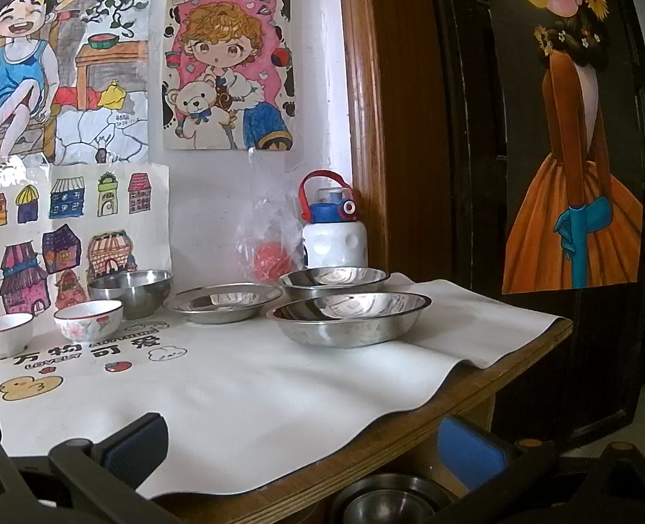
The depth of the wooden table at pixel (497,369) is 34.1 centimeters.
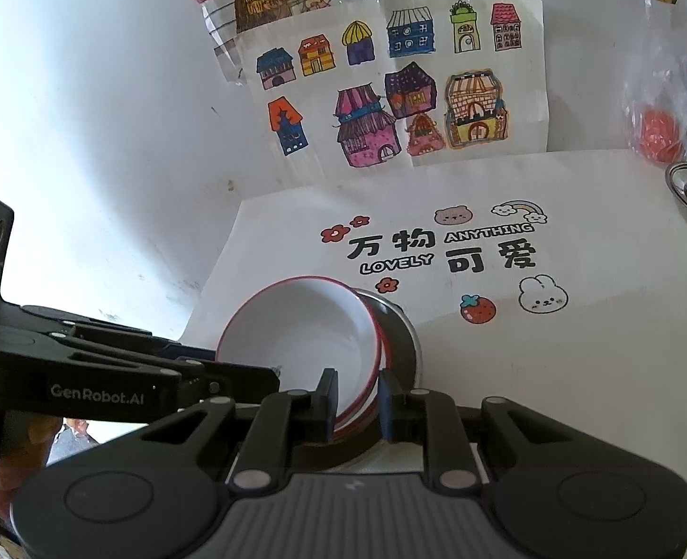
The depth of the spot at pixel (462,433) is 7.0 centimeters.
